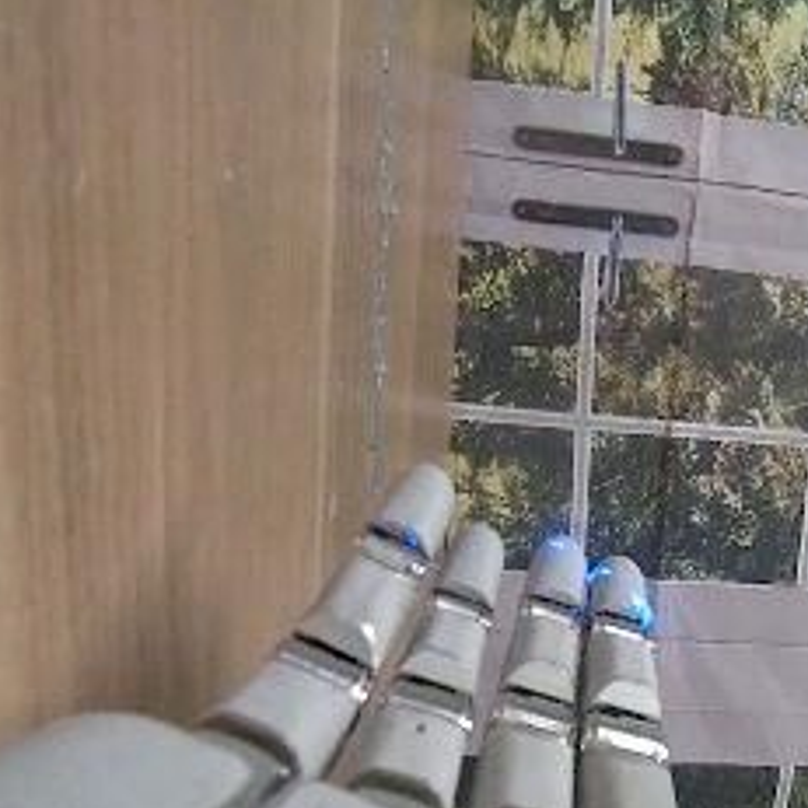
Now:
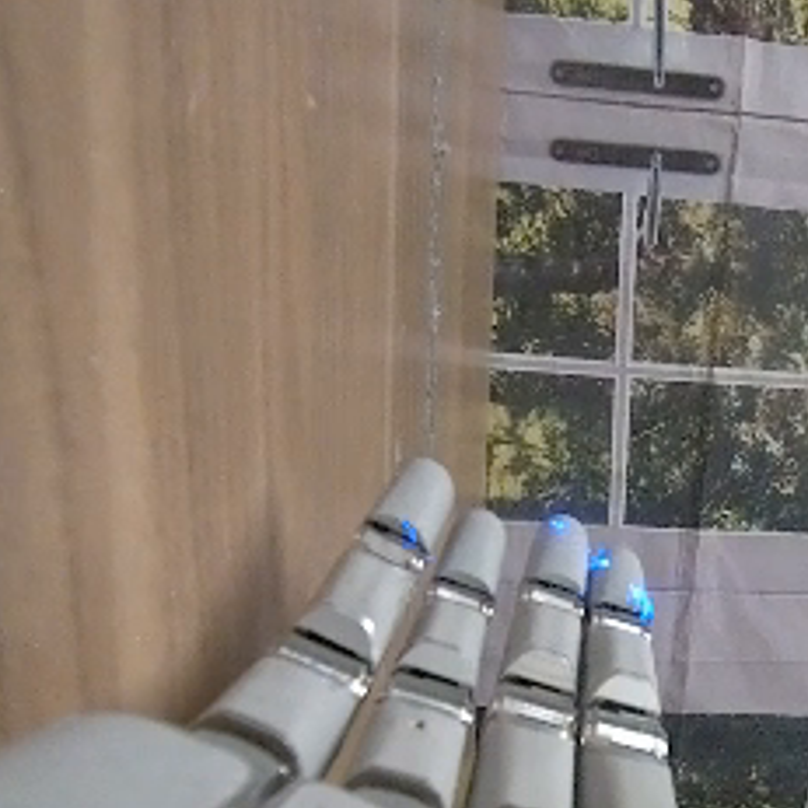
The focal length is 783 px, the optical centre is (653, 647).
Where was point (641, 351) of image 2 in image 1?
[601, 404]
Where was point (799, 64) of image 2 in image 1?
[755, 136]
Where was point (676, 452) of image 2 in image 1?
[636, 503]
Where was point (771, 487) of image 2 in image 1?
[729, 539]
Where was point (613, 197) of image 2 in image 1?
[575, 256]
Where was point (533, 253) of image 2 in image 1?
[495, 308]
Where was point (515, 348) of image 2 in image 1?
[476, 399]
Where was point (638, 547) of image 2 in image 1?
hidden
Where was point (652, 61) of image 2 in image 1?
[613, 129]
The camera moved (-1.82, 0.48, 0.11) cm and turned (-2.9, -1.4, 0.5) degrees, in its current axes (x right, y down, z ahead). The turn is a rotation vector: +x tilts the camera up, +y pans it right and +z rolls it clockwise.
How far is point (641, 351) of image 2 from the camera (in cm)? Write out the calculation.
Match in image 1: (601, 404)
Lens distortion: small, but non-square pixels can throw off triangulation
Depth by eye ≈ 61.3 cm
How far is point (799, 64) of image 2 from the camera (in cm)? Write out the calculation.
Match in image 1: (755, 136)
Lens distortion: small, but non-square pixels can throw off triangulation
Depth by eye ≈ 57.3 cm
